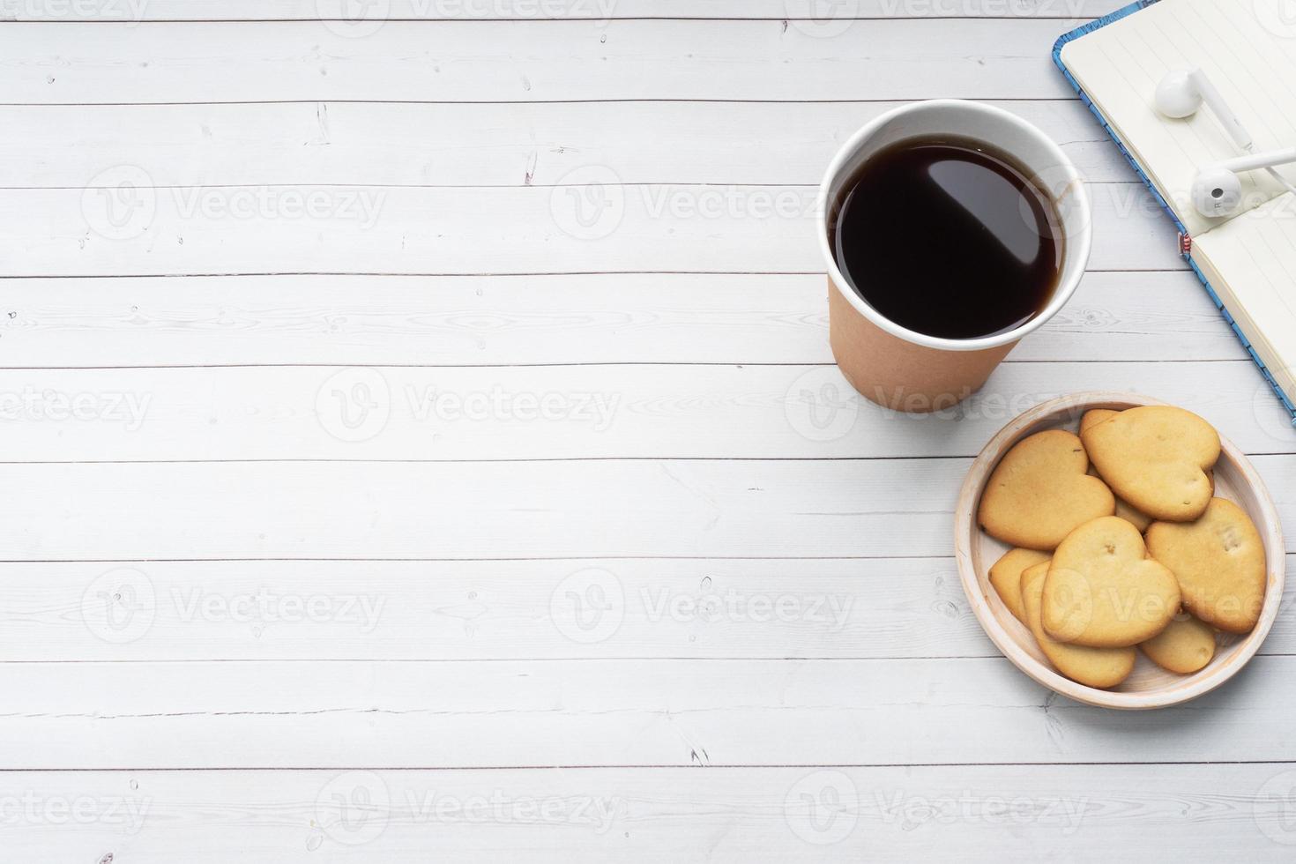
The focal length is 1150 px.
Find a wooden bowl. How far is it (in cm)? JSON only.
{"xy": [1143, 673], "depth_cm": 40.5}
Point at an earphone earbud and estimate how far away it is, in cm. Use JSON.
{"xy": [1191, 97], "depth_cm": 44.1}
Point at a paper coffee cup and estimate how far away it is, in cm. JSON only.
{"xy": [915, 353], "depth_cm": 37.8}
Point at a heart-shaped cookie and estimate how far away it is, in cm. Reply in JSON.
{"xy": [1107, 587], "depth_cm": 38.2}
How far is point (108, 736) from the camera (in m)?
0.436
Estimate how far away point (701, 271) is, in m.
0.460
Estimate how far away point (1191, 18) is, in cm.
45.6
